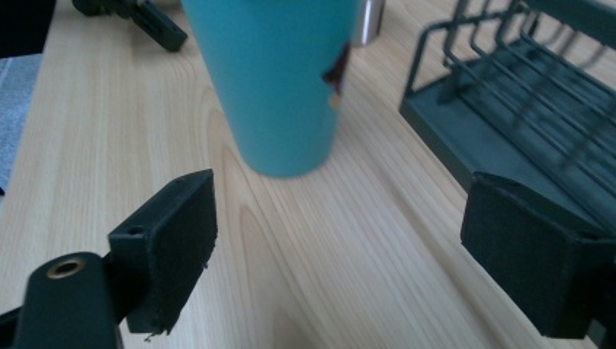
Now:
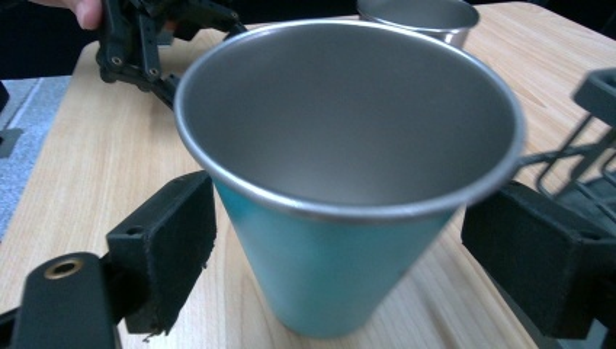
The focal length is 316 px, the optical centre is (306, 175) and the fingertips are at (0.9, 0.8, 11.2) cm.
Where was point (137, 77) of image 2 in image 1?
[116, 2]
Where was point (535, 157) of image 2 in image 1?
[435, 23]
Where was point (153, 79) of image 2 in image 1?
[130, 4]
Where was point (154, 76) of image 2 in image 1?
[131, 1]
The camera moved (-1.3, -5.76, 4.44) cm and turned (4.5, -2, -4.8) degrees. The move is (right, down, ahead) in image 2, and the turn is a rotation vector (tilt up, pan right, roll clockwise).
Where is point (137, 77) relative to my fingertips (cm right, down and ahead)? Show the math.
Same point in image 1: (116, 2)
Lens distortion: small
Without the rotation = (116, 2) rotated by (-4.5, 2, 4.8) degrees = (151, 22)
Parallax in y = 22 - 77 = -55 px
Pixels from centre = 22 - 175 = -153 px
Depth = (focal length · move down - pixels from centre · move ahead) / parallax = (316 · (-5.76) - (-153) · 4.44) / (-55) = (-1820.16 - (-679.32)) / (-55) = -1140.84 / (-55) = 20.7 cm
Right of the camera = (x - centre x) · depth / focal length = (137 - 306) · 20.7 / 316 = -11.1 cm
Down from the camera = (y - centre y) · depth / focal length = (77 - 175) · 20.7 / 316 = -6.4 cm
Offset = (right, down, depth) - fingertips = (-11.1, -6.4, 20.7) - (0.9, 0.8, 11.2) = (-12.0, -7.2, 9.5) cm
Would the fingertips close on that exact spot? no
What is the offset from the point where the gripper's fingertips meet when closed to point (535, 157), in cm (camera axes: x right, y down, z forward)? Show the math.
Same point in image 1: (435, 23)
Lens distortion: small
Without the rotation = (435, 23) rotated by (-4.5, 2, 4.8) degrees = (455, 62)
Parallax in y = 62 - 157 = -95 px
Pixels from centre = 62 - 175 = -113 px
Depth = (focal length · move down - pixels from centre · move ahead) / parallax = (316 · (-5.76) - (-113) · 4.44) / (-95) = (-1820.16 - (-501.72)) / (-95) = -1318.44 / (-95) = 13.9 cm
Right of the camera = (x - centre x) · depth / focal length = (535 - 306) · 13.9 / 316 = 10.1 cm
Down from the camera = (y - centre y) · depth / focal length = (157 - 175) · 13.9 / 316 = -0.8 cm
Offset = (right, down, depth) - fingertips = (10.1, -0.8, 13.9) - (0.9, 0.8, 11.2) = (9.2, -1.6, 2.7) cm
Would the fingertips close on that exact spot? no
